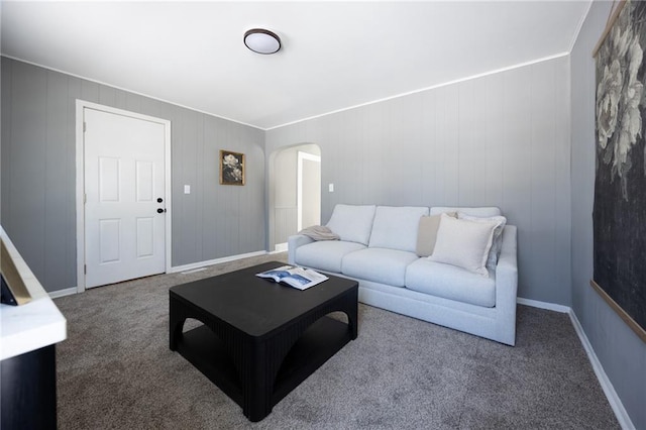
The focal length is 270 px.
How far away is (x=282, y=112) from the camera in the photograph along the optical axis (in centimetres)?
388

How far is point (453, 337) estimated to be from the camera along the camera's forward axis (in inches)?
76.1

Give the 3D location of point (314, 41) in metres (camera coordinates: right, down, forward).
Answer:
(-0.07, -1.40, 2.15)

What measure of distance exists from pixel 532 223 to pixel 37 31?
14.6 ft

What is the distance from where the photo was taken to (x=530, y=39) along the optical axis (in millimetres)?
2131

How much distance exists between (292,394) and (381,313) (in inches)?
45.2

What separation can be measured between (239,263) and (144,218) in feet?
4.58

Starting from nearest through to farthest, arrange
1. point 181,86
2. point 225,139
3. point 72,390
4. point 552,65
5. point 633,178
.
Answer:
point 633,178, point 72,390, point 552,65, point 181,86, point 225,139

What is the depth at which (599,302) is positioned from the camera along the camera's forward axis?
5.15 ft

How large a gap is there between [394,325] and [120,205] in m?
3.27

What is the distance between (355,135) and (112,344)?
330 cm

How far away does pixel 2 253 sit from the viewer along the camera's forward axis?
0.56m

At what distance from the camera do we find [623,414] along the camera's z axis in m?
1.19

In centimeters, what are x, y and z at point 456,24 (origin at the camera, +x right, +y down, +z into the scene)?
(98, -140, 195)

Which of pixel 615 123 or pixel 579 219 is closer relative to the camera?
pixel 615 123

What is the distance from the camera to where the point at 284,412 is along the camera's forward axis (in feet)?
4.15

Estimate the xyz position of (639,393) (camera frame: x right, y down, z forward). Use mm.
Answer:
(1288, 725, 1082)

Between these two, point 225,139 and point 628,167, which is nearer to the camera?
point 628,167

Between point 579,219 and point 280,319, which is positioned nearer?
point 280,319

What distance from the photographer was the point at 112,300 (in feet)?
8.56

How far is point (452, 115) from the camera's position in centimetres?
287

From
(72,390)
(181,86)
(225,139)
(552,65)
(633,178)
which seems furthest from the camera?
(225,139)

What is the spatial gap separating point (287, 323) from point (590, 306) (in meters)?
1.95
